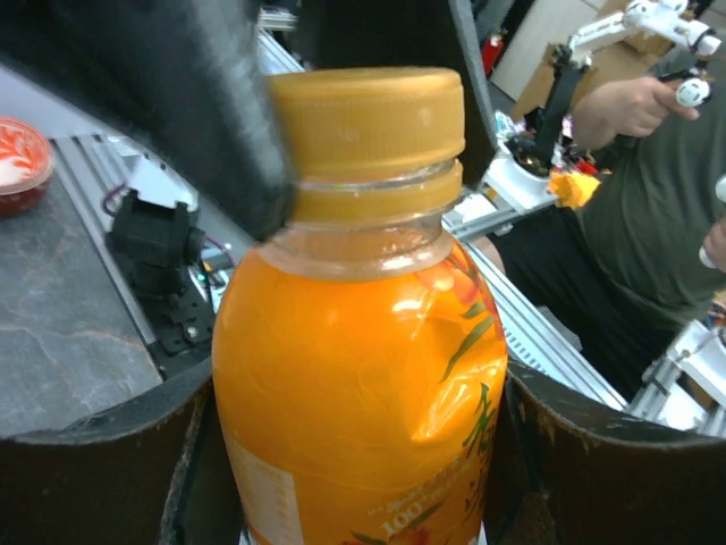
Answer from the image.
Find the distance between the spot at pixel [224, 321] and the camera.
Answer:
Approximately 84 mm.
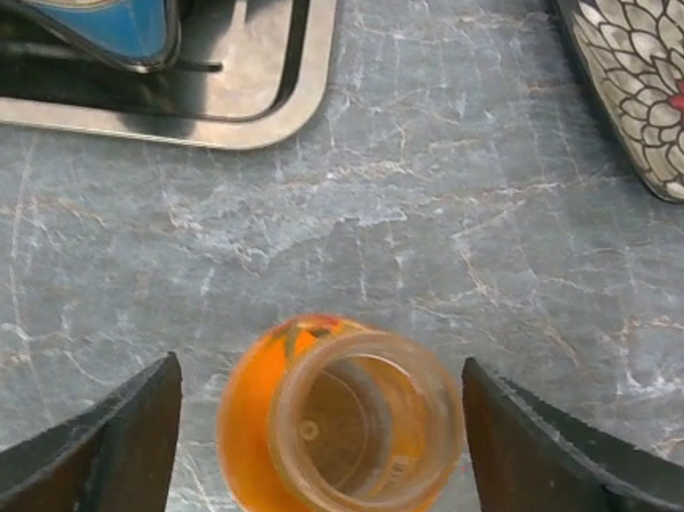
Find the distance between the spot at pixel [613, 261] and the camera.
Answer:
Approximately 261 mm.
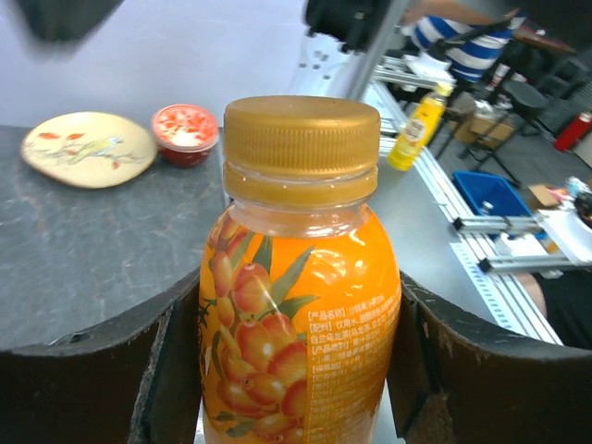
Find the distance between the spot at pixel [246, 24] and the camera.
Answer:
Approximately 654 mm.
